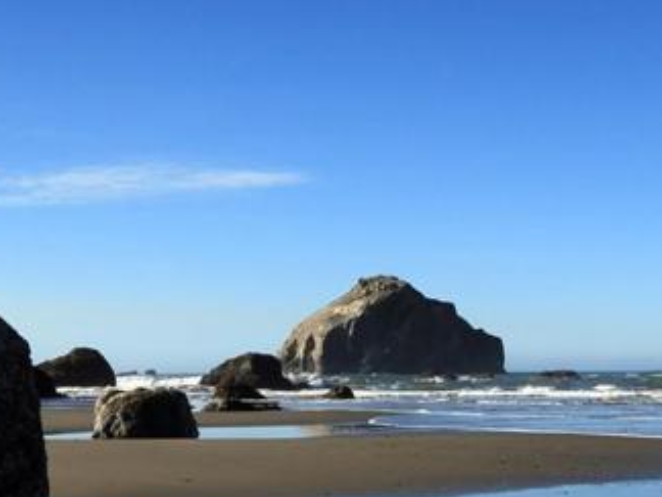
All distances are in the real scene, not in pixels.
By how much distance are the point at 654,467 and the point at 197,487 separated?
24.9 ft

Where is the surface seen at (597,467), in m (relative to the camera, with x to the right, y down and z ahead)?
(4.25, 3.48, 20.80)

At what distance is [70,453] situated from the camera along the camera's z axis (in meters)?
23.6

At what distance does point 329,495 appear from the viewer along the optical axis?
17.0 m

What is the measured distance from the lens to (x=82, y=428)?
1318 inches

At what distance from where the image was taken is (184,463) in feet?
70.0

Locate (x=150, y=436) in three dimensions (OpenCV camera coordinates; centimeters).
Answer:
(-386, 405, 2849)

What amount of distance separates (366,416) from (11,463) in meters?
34.9

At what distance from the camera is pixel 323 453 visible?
23.4 m

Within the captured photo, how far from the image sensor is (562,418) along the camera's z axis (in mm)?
38654

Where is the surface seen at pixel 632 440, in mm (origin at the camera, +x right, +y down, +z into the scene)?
(6058, 3863, 26259)

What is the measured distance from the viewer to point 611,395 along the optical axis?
58.8m

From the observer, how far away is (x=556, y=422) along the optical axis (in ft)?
118

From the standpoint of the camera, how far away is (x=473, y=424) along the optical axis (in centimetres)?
3491
